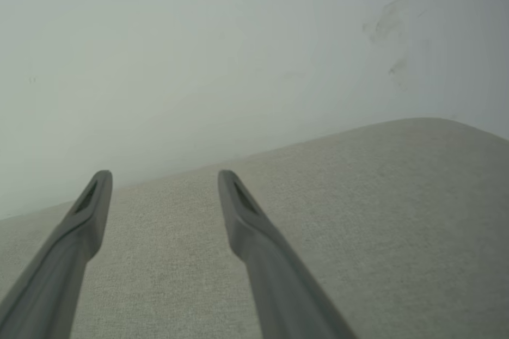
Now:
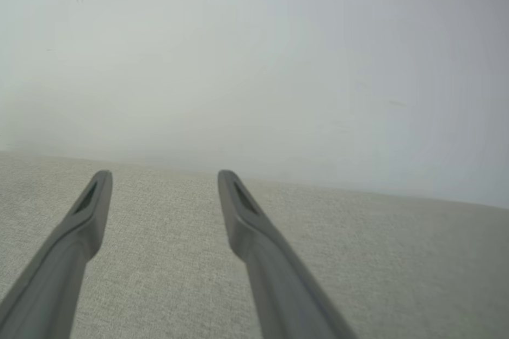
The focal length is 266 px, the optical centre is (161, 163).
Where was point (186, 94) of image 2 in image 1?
[137, 122]
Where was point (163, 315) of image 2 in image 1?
[148, 269]
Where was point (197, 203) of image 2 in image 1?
[162, 197]
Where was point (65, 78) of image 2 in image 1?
[40, 142]
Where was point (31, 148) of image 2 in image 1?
[30, 210]
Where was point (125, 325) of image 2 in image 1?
[125, 283]
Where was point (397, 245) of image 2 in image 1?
[298, 173]
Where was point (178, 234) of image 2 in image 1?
[150, 220]
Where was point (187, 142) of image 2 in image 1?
[153, 158]
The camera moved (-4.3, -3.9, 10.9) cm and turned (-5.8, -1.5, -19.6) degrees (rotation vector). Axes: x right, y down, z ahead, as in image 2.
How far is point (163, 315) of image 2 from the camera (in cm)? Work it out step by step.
Same point in image 1: (148, 269)
Lens distortion: small
With the camera's turn undone = (148, 269) rotated by (5.8, 1.5, 19.6) degrees = (126, 230)
Disparity in y = 230 - 315 = -85 px
Pixels from centre = 230 - 163 = 67 px
Depth = (focal length · move down - pixels from centre · move ahead) / disparity = (266 · (-3.9) - 67 · 10.9) / (-85) = (-1037.4 - 730.3) / (-85) = -1767.7 / (-85) = 20.8 cm
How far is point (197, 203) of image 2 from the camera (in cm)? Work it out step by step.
Same point in image 1: (162, 197)
Lens distortion: small
With the camera's turn undone = (162, 197) rotated by (5.8, 1.5, 19.6) degrees = (162, 170)
Disparity in x = 162 - 197 = -35 px
Pixels from centre = 162 - 161 = 1 px
Depth = (focal length · move right - pixels from centre · move ahead) / disparity = (266 · (-4.3) - 1 · 10.9) / (-35) = (-1143.8 - 10.9) / (-35) = -1154.7 / (-35) = 33.0 cm
